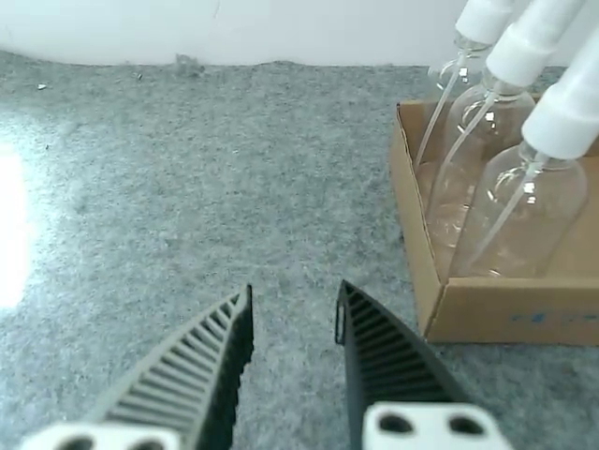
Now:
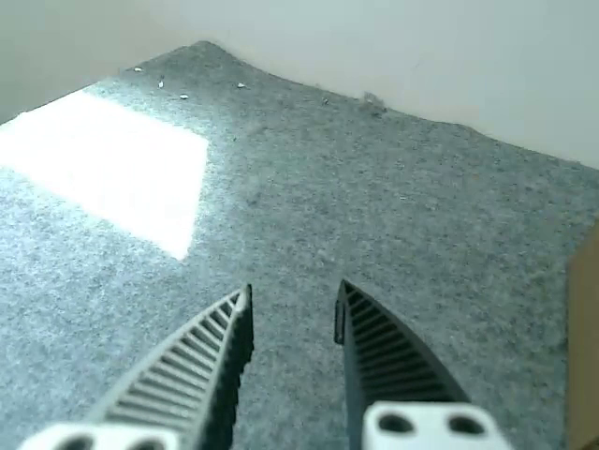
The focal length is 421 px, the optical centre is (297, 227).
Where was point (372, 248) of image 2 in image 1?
[214, 212]
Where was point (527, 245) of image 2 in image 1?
[358, 156]
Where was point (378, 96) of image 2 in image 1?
[190, 55]
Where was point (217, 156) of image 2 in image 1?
[31, 171]
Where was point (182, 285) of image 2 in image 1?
[19, 323]
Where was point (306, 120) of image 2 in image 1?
[123, 102]
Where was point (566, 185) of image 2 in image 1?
[383, 89]
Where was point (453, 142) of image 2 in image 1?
[275, 80]
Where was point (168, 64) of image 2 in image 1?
out of view
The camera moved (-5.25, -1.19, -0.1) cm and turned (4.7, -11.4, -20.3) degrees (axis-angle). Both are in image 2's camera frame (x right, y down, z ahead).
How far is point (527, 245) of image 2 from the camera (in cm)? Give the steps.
In image 1: (358, 156)
Lens distortion: small
Without the rotation = (358, 156) rotated by (-4.7, 11.4, 20.3) degrees = (461, 229)
Parallax in x = 461 − 527 = -66 px
Pixels from centre = 461 − 297 = 164 px
Depth = (focal length × move right − pixels from centre × move ahead) ÷ parallax = (421 × (-5.25) − 164 × (-0.1)) ÷ (-66) = (-2210.25 − (-16.4)) ÷ (-66) = -2193.85 ÷ (-66) = 33.2 cm
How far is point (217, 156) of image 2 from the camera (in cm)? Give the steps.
In image 1: (31, 171)
Lens distortion: small
Without the rotation = (31, 171) rotated by (-4.7, 11.4, 20.3) degrees = (163, 143)
Parallax in x = 163 − 217 = -54 px
Pixels from centre = 163 − 297 = -134 px
Depth = (focal length × move right − pixels from centre × move ahead) ÷ parallax = (421 × (-5.25) − (-134) × (-0.1)) ÷ (-54) = (-2210.25 − 13.4) ÷ (-54) = -2223.65 ÷ (-54) = 41.2 cm
